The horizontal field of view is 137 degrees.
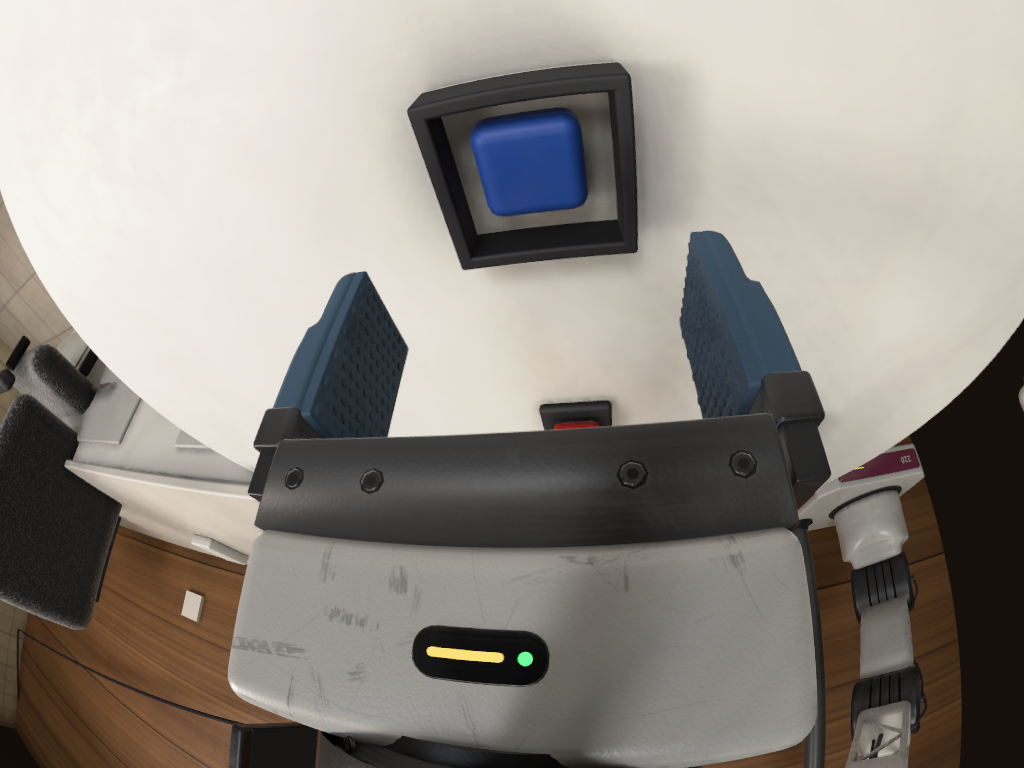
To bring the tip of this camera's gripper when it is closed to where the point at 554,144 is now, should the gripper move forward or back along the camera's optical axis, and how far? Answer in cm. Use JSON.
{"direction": "forward", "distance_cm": 3.5}

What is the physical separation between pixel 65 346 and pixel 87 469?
53.34 inches

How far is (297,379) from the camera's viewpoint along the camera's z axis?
9.8cm

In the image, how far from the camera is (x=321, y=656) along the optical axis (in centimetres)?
5.2

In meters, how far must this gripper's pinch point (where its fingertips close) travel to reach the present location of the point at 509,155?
0.083

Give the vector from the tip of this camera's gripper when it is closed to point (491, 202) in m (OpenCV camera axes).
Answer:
(-0.015, -0.059, 0.062)

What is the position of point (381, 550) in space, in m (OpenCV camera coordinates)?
(-0.021, 0.026, 0.062)

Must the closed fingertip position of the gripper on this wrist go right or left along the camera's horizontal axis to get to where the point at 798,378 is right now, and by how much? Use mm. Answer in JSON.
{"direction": "right", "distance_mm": 50}

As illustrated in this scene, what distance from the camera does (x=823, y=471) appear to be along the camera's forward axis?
6.1 centimetres

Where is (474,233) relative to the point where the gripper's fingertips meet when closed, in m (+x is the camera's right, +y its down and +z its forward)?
(-0.026, -0.056, 0.098)

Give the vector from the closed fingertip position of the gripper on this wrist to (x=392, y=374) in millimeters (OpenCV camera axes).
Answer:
(-45, 24, 9)

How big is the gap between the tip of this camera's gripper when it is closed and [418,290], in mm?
172

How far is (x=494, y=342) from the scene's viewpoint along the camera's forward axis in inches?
12.65

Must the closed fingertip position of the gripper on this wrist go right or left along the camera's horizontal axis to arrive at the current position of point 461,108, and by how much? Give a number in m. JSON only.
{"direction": "left", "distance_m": 0.027}

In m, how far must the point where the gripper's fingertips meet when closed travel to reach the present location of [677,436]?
0.077

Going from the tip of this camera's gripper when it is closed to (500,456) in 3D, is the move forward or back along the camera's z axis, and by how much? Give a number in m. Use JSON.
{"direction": "back", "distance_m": 0.060}

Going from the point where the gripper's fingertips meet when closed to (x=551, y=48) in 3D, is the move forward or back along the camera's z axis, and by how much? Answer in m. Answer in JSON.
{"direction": "forward", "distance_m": 0.023}

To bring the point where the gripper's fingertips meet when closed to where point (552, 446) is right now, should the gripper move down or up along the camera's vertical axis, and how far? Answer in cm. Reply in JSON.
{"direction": "down", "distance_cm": 3.7}

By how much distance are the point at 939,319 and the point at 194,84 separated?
1.906 ft

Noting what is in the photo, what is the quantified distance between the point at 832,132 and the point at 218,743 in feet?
7.588
